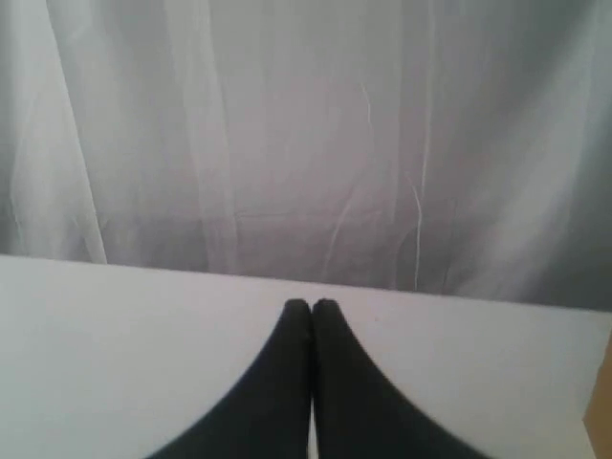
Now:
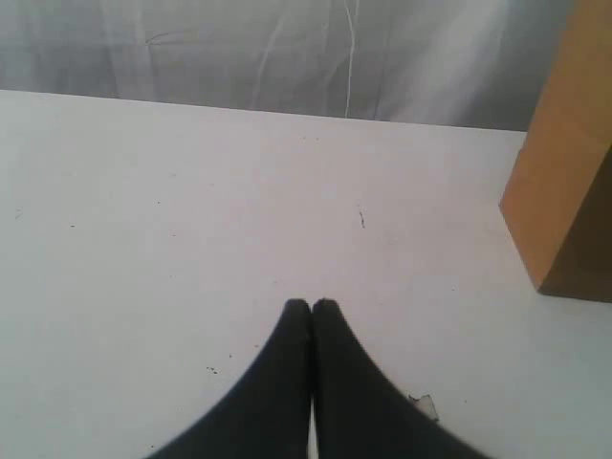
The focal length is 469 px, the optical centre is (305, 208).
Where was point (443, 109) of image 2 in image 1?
[516, 276]
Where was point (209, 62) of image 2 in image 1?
[287, 232]
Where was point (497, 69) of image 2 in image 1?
[570, 241]
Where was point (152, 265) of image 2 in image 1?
out of view
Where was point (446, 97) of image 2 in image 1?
[518, 265]
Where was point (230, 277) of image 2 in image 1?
out of view
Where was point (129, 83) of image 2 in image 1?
[216, 249]
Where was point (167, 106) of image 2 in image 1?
[249, 279]
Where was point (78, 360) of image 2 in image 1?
out of view
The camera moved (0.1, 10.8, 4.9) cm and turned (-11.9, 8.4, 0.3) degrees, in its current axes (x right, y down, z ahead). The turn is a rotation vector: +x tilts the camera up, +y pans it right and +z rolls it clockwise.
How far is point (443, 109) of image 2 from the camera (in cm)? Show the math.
Same point in image 1: (516, 276)
Lens distortion: small
Corrected for the turn = (516, 276) rotated by (11.9, -8.4, -0.3) degrees = (437, 176)
Disparity in y = 176 - 109 = 67 px
Pixels from centre = 176 - 208 = -32 px
Depth = (focal length * move down - pixels from centre * move ahead) / disparity = (469 * 10.8 - (-32) * 4.9) / 67 = (5065.2 - (-156.8)) / 67 = 5222 / 67 = 77.9 cm
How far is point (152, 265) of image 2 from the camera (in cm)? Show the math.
Same point in image 1: out of view, so can't triangulate
Estimated depth ≈ 40.3 cm
